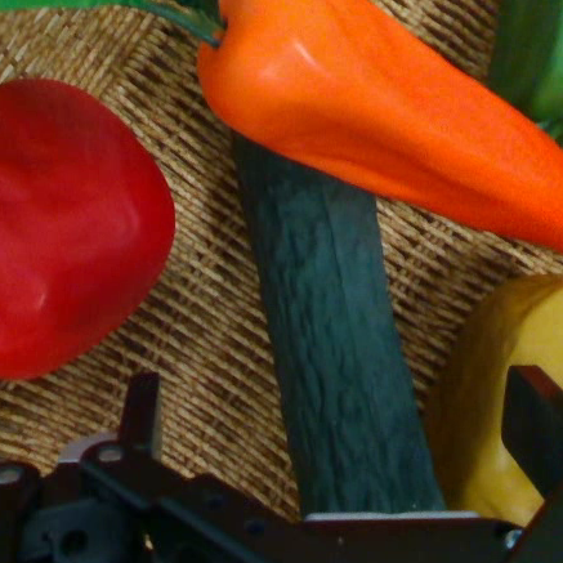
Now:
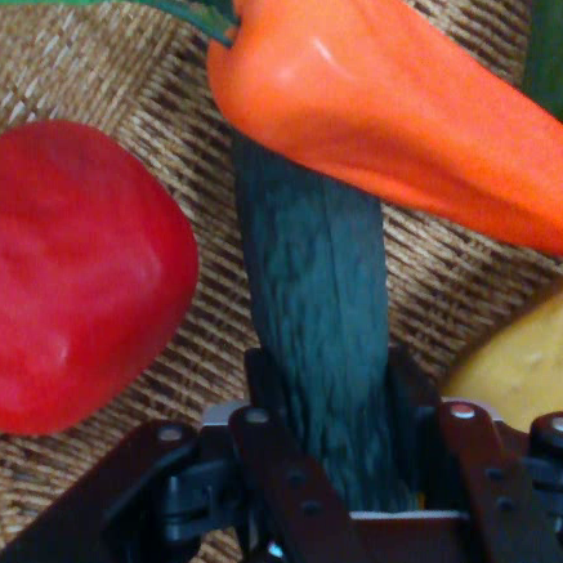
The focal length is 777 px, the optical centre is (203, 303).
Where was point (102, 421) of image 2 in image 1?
[75, 376]
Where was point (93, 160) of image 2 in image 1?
[79, 117]
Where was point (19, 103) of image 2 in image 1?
[9, 66]
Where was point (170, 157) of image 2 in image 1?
[152, 127]
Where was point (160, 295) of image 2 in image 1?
[137, 249]
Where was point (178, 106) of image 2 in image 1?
[162, 79]
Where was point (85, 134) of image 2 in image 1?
[73, 95]
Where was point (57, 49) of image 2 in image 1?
[48, 17]
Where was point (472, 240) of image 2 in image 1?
[434, 222]
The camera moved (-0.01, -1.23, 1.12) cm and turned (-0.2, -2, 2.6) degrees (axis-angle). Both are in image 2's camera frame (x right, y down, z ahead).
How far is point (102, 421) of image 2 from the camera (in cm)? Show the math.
Same point in image 1: (75, 376)
Lens distortion: small
With the camera's turn undone = (75, 376) rotated by (0.2, 2, -2.6) degrees = (106, 378)
Disparity in y = 378 - 421 = -43 px
Pixels from centre = 378 - 303 = 75 px
Depth = (focal length × move down - pixels from centre × move ahead) / disparity = (777 × (-1.23) - 75 × 1.12) / (-43) = (-955.71 - 84) / (-43) = -1039.71 / (-43) = 24.2 cm
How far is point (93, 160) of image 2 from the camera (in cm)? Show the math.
Same point in image 1: (79, 117)
Lens distortion: small
With the camera's turn undone = (79, 117) rotated by (0.2, 2, -2.6) degrees = (98, 120)
Disparity in y = 120 - 160 = -40 px
Pixels from centre = 120 - 303 = -183 px
Depth = (focal length × move down - pixels from centre × move ahead) / disparity = (777 × (-1.23) - (-183) × 1.12) / (-40) = (-955.71 - (-204.96)) / (-40) = -750.75 / (-40) = 18.8 cm
